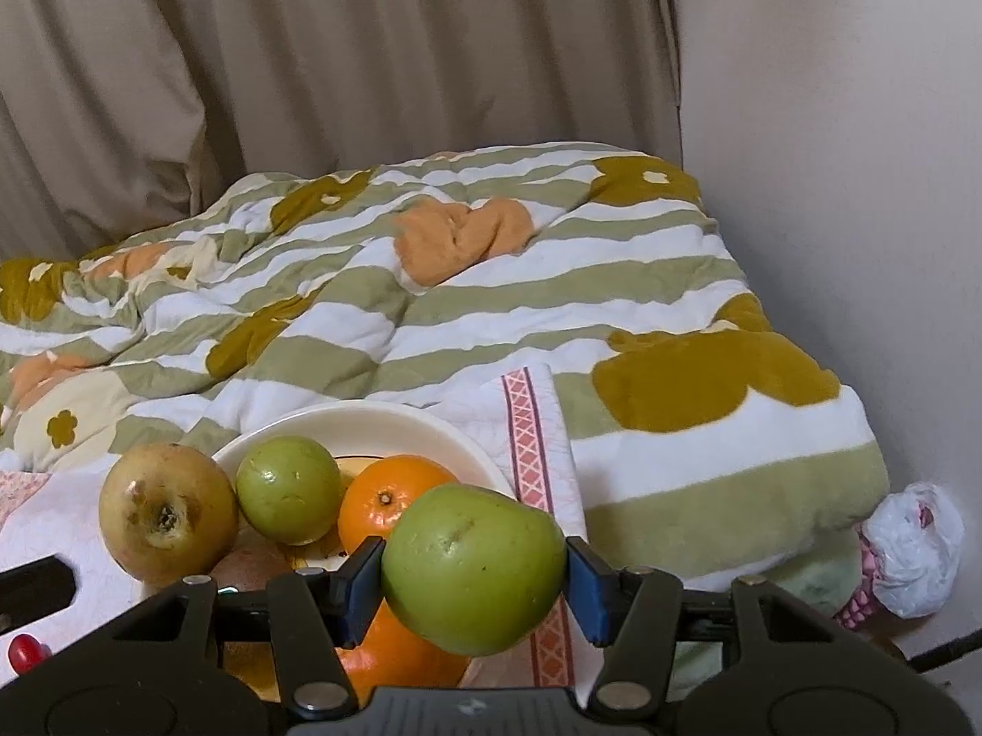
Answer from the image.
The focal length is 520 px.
Going sideways from the left border of the picture to the green apple at (472,562), would the path cross the yellow-brown round fruit at (169,516)'s horizontal position?
Answer: yes
Sweeping your gaze from the left side of the picture, which of the green apple at (472,562) or the yellow-brown round fruit at (169,516) would you notice later?
Answer: the green apple
Someone says the yellow-brown round fruit at (169,516) is nearer to the camera than the green apple at (472,562). Are they right?
Answer: no
